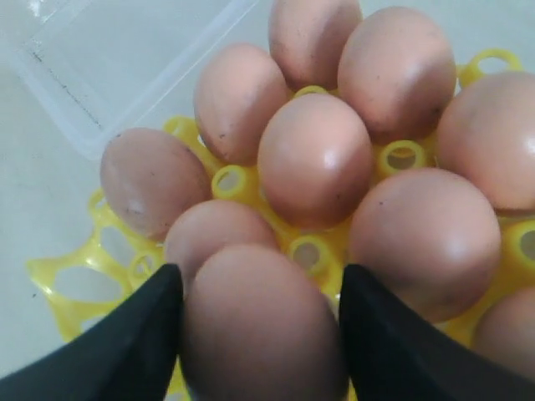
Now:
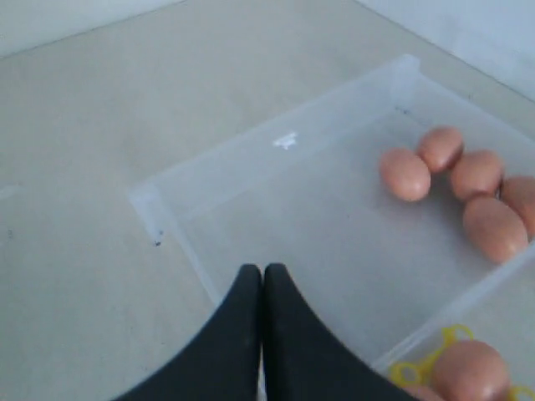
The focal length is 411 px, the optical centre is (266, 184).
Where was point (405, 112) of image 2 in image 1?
out of view
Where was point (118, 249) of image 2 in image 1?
out of view
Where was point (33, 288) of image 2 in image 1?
out of view
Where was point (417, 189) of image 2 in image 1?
out of view
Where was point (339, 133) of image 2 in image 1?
out of view
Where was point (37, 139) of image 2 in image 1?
out of view
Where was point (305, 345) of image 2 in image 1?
on the gripper
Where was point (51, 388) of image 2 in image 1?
out of view
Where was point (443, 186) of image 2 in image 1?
out of view
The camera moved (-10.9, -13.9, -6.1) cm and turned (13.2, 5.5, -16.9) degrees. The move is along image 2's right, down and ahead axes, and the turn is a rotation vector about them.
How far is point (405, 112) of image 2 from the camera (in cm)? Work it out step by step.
Match in image 1: out of view, so can't triangulate
Estimated depth ≈ 51.4 cm
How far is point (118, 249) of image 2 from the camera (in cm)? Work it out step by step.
Match in image 1: out of view, so can't triangulate
Estimated depth ≈ 42.2 cm
